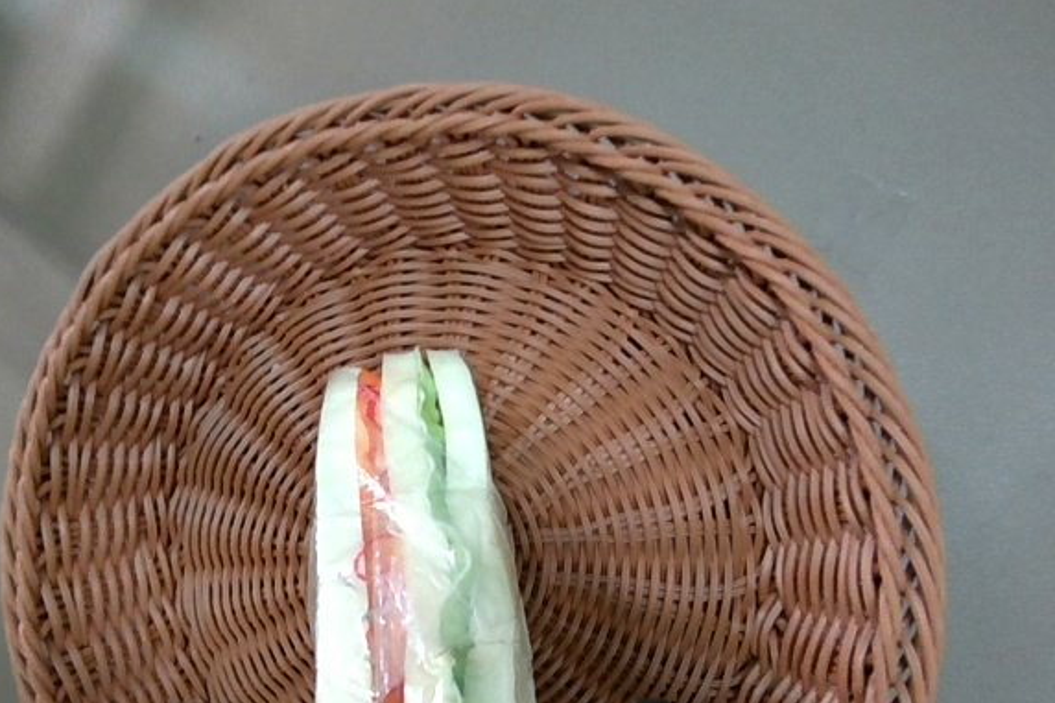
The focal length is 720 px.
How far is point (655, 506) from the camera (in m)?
0.243
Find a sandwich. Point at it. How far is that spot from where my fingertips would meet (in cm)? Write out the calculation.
Where the fingertips would meet: at (417, 679), depth ≈ 16.3 cm
Sandwich: at (419, 626), depth ≈ 16.9 cm
Ahead = object depth − fingertip depth = 16.9 − 16.3 = 0.6 cm
Right of the fingertips ≈ 0.0 cm
Down from the fingertips ≈ -1.1 cm
Total distance = √(ahead² + right² + down²) = √(0.6² + 0.0² + (-1.1)²) = 1.3 cm
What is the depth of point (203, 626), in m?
0.277
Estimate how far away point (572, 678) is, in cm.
25.4
